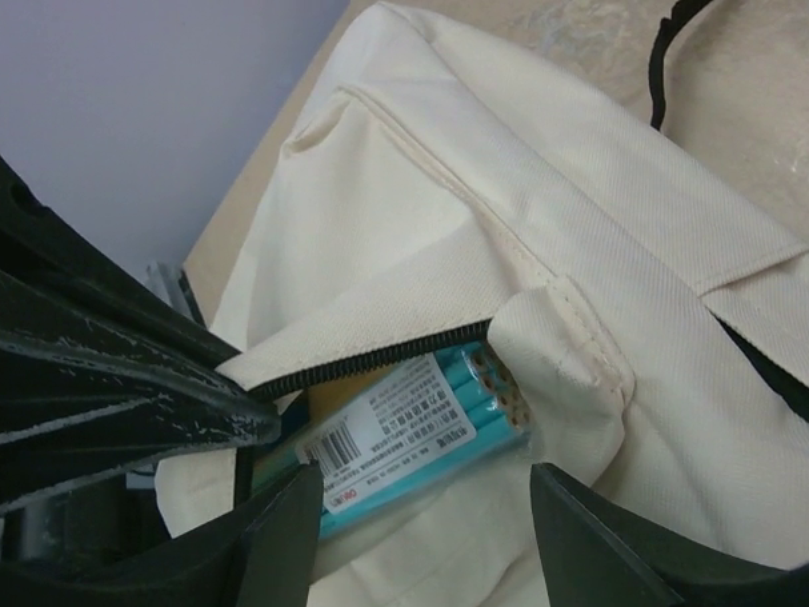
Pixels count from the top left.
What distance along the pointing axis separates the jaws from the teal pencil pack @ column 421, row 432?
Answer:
28 mm or so.
